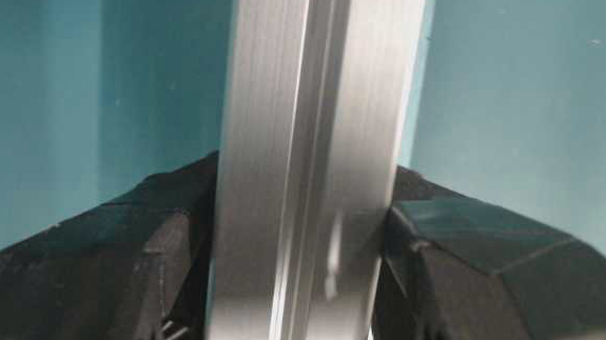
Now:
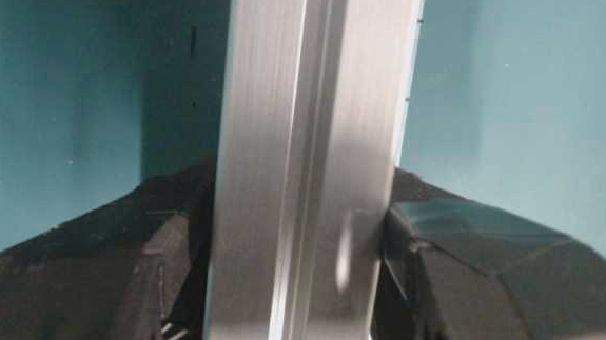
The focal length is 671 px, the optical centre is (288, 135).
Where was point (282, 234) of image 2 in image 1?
moved
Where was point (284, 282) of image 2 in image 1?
moved
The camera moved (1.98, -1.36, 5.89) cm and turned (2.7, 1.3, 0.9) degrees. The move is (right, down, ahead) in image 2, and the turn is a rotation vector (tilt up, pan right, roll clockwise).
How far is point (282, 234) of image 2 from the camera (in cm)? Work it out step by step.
Match in image 1: it moved, so can't triangulate
Depth by eye ≈ 11.4 cm
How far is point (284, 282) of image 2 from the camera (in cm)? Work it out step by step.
Match in image 1: it moved, so can't triangulate
Depth by eye ≈ 11.8 cm
